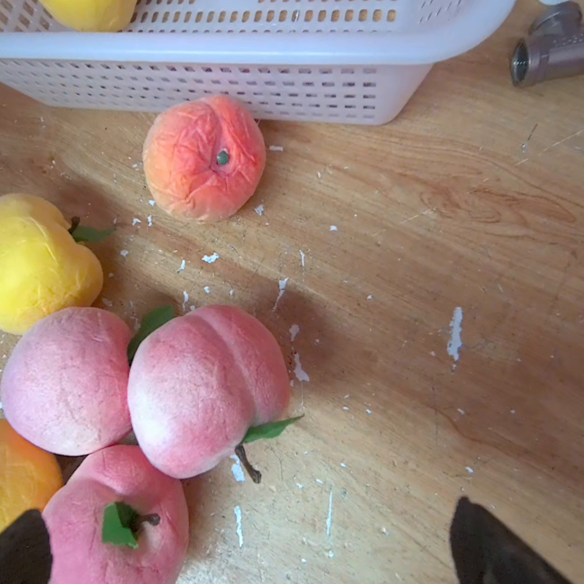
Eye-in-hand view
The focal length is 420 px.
- Can you estimate how wide the pink peach seen at x=209, y=379 actually is, in cm?
- 7.7 centimetres
- quick check: the metal tee fitting or the basket closer to cam?
- the basket
- What distance is the pink peach seen at x=209, y=379 from the camera at, in cm?
- 18.2 centimetres
